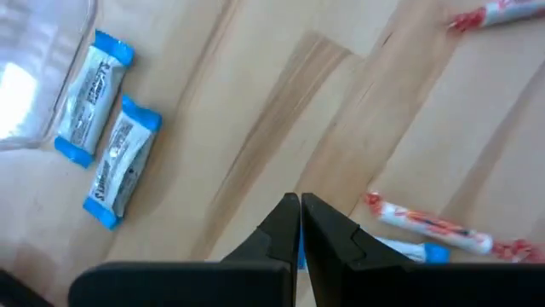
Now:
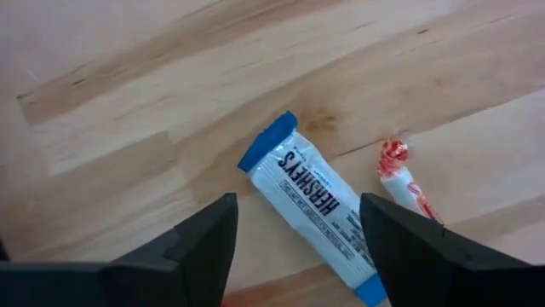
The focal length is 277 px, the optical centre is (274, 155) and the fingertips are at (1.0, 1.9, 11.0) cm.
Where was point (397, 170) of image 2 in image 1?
[382, 210]
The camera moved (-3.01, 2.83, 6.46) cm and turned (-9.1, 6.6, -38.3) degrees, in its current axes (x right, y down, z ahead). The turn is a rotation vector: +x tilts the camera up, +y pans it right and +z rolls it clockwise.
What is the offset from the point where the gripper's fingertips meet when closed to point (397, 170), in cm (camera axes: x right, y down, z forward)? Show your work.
Same point in image 1: (382, 210)
Lens distortion: small
Without the rotation = (382, 210) rotated by (9.1, -6.6, 38.3) degrees = (306, 209)
Disparity in x = 306 - 397 = -91 px
Pixels from centre = 306 - 274 = 32 px
Depth = (focal length · move right - pixels from centre · move ahead) / disparity = (277 · (-3.01) - 32 · 6.46) / (-91) = (-833.77 - 206.72) / (-91) = -1040.49 / (-91) = 11.4 cm
Right of the camera = (x - centre x) · depth / focal length = (397 - 274) · 11.4 / 277 = 5.1 cm
Down from the camera = (y - centre y) · depth / focal length = (170 - 155) · 11.4 / 277 = 0.6 cm
From the fingertips = (right, down, depth) - fingertips = (5.1, 0.6, 11.4) - (1.0, 1.9, 11.0) = (4.1, -1.3, 0.4) cm
If I closed now, would that point be between the fingertips? maybe
